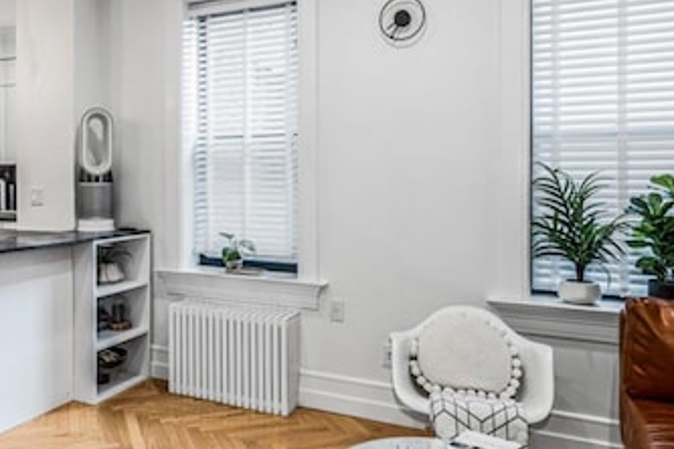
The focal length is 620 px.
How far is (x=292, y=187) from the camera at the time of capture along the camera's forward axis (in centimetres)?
366

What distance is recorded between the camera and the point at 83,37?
147 inches

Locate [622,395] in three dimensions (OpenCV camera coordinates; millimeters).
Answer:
(1084, 657, 2664)

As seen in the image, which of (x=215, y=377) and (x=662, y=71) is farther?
(x=215, y=377)

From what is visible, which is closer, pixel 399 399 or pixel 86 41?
pixel 399 399

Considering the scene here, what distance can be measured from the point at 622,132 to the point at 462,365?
1.30 m

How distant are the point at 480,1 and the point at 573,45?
1.57 ft

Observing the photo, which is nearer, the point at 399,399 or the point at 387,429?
the point at 399,399

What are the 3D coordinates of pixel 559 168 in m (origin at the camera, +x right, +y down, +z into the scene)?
(1.04, -0.27, 3.17)

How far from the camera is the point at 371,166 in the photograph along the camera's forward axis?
3.38 meters

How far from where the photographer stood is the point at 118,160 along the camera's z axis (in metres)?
3.96

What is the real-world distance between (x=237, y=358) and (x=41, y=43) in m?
2.37

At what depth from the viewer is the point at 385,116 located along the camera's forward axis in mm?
3337

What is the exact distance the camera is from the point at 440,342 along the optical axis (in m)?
2.89

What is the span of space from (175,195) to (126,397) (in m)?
1.26

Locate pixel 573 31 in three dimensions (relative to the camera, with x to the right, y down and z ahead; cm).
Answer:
(109, -92, 311)

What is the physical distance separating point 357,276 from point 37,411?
1.88 metres

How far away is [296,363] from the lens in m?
3.56

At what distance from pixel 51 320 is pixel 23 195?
1045mm

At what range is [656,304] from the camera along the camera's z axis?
263 centimetres

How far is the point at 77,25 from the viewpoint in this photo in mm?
3691
